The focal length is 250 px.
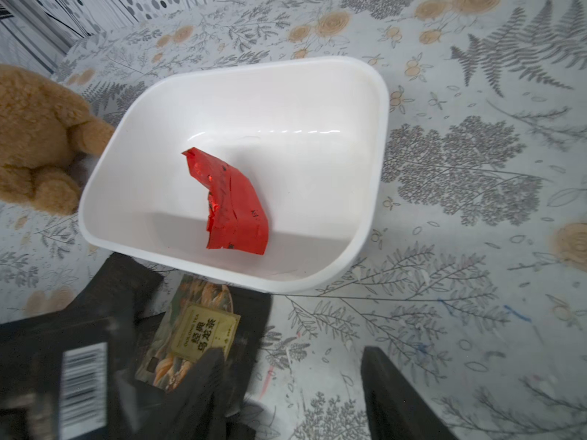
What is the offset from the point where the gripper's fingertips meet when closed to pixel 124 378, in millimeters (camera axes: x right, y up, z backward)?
(-86, -25, -30)

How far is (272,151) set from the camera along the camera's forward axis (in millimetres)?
246

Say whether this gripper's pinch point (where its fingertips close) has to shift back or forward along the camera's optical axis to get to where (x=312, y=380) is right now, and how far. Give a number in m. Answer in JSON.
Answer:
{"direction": "forward", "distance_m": 0.074}

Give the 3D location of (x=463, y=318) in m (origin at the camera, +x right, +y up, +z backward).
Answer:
(0.107, -0.058, -0.156)

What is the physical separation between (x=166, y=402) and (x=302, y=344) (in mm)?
126

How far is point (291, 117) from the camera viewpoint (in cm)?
23.6

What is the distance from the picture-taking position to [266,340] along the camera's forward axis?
189mm

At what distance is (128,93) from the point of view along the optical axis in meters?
0.39

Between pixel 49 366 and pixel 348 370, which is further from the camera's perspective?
pixel 348 370

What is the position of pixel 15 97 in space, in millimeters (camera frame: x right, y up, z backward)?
(-281, 115, -248)

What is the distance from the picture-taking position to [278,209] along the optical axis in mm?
221

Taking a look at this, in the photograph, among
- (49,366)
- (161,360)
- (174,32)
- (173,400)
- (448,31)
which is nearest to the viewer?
(173,400)

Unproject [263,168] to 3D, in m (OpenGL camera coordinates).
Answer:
(-0.030, 0.047, -0.243)

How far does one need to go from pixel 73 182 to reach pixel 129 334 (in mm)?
289

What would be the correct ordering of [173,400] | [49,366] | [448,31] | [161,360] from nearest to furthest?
[173,400] < [49,366] < [161,360] < [448,31]

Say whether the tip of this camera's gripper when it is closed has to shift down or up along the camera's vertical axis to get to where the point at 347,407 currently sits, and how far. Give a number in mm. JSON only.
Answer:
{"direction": "down", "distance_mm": 61}

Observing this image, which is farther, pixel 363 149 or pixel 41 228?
pixel 41 228

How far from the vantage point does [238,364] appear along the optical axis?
6.96 inches

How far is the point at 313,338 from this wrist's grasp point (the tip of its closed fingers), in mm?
90

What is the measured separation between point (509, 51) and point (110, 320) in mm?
349

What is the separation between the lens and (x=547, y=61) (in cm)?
20.1

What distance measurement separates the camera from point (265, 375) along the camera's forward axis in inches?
7.07

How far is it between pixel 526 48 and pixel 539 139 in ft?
0.29

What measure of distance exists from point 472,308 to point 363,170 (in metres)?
0.12

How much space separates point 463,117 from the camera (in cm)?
20.5

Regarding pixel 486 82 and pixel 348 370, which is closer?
pixel 348 370

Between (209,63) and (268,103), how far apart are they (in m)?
0.19
